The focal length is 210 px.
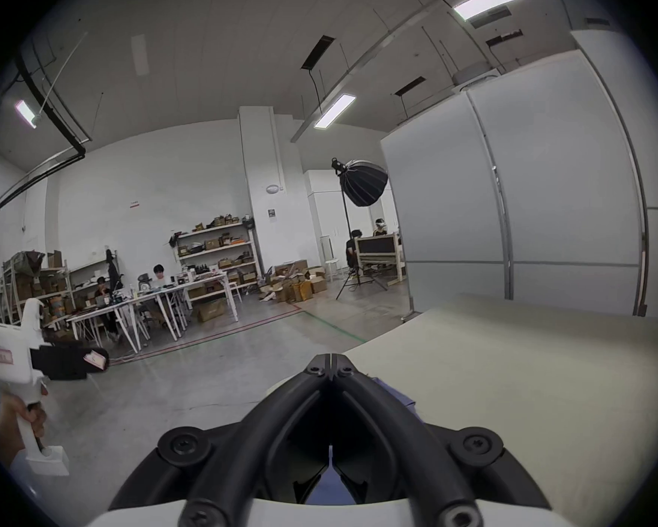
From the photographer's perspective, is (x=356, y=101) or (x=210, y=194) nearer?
(x=210, y=194)

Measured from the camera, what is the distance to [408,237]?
184.6 centimetres

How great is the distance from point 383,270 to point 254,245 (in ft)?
10.969

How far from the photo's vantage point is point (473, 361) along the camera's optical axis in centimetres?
51.8

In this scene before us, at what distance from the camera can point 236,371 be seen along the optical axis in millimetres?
1570

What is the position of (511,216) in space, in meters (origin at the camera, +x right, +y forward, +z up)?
(1.141, 0.991, 0.304)

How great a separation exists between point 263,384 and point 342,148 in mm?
7924

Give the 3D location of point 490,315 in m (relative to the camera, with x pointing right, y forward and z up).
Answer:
(0.713, 0.750, -0.224)

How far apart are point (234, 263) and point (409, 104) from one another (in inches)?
319.94

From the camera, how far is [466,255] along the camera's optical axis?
1355 millimetres

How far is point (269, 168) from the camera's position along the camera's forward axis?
5.444 m

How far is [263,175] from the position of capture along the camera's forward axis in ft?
17.567

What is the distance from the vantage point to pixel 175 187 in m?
4.451

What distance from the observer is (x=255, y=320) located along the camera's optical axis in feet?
9.534

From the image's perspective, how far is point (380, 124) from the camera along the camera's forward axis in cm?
769.3

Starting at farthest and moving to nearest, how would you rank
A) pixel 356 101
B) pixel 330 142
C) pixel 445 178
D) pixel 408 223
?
pixel 330 142, pixel 356 101, pixel 408 223, pixel 445 178

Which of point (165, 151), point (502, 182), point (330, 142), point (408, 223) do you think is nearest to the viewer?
point (502, 182)

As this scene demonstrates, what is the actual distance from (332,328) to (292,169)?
5.317 metres

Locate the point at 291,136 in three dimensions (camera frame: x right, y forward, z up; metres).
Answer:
(-1.208, 6.020, 4.060)

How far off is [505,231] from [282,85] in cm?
615.9

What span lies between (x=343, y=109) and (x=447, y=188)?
3384mm

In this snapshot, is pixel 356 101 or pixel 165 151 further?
pixel 356 101
